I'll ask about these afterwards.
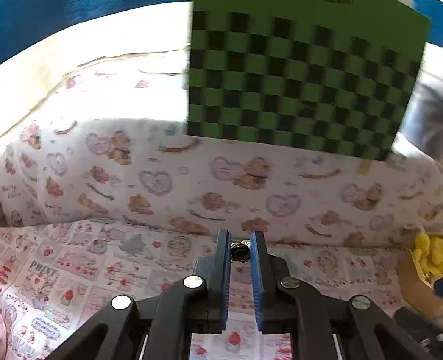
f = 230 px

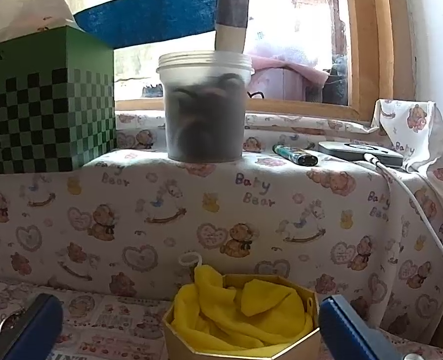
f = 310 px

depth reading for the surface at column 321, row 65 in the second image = 0.453 metres.
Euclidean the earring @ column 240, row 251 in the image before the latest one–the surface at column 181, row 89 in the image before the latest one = 0.219 metres.
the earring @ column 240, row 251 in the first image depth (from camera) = 0.121 metres.
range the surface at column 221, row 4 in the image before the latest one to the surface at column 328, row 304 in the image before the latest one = 0.159 metres.
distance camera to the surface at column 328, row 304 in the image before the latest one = 0.065 metres.
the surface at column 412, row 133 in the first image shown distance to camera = 0.205 metres.
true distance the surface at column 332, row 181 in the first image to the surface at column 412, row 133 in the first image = 0.133 metres.
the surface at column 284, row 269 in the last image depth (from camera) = 0.288 metres.
